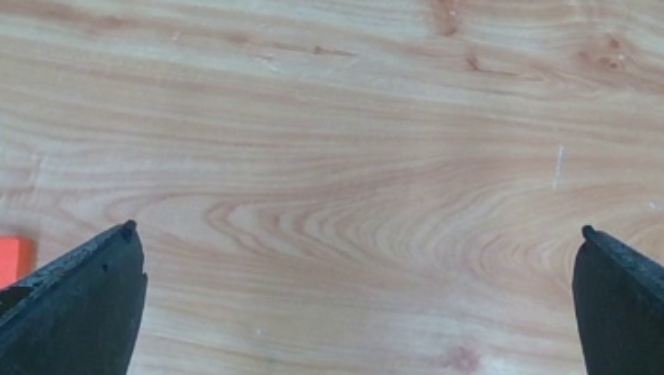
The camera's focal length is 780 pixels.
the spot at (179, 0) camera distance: 14.0 in.
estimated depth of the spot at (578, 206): 15.0 in.
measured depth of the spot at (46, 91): 13.5 in.
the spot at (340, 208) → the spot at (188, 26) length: 4.3 in.
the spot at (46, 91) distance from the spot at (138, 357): 4.8 in.
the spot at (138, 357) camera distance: 13.4 in.
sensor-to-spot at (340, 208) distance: 14.2 in.
